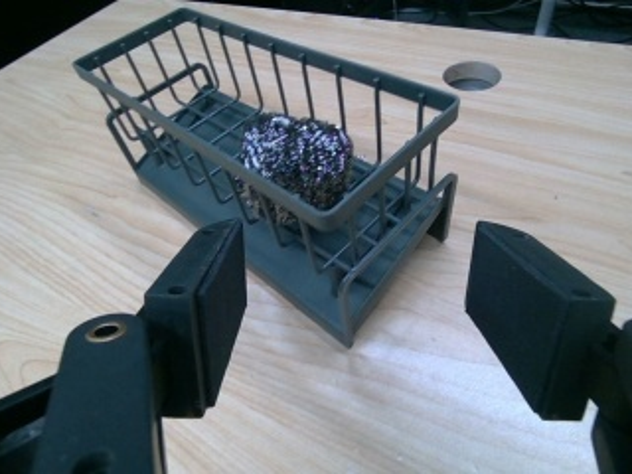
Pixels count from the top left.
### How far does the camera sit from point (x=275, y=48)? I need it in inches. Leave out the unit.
10.2

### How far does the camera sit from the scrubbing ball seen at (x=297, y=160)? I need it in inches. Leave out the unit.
7.8

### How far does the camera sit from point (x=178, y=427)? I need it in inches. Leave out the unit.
8.6

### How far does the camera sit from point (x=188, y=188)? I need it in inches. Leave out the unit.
12.1

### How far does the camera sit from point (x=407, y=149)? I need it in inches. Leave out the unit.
6.9

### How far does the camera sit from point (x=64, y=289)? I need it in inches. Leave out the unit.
11.4

